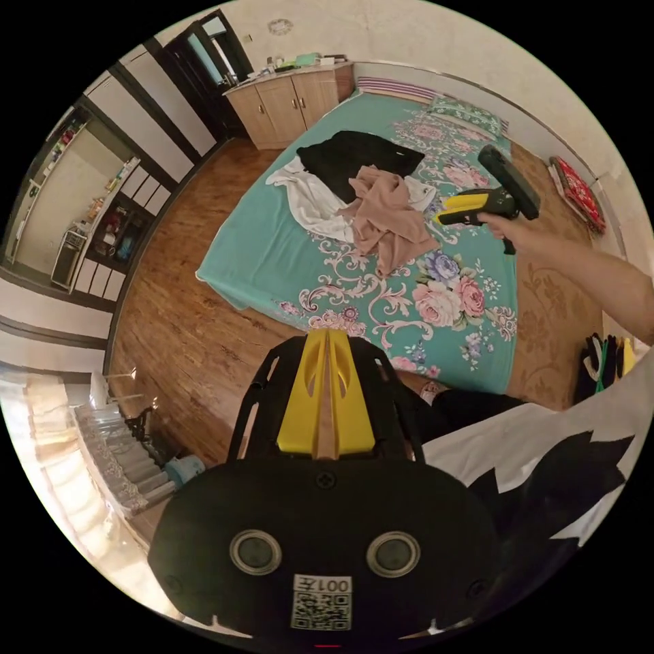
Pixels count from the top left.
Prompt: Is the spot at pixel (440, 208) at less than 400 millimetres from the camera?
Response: nope

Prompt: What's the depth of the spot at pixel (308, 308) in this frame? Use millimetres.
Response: I'd say 768 millimetres.

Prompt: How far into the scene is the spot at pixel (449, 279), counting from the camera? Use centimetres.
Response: Roughly 70.1 centimetres from the viewpoint.

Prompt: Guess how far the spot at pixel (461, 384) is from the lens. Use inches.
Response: Looks like 24.6 inches.

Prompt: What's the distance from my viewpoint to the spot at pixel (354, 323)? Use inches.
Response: 28.6 inches or so.

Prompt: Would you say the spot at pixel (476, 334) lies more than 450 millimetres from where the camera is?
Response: yep

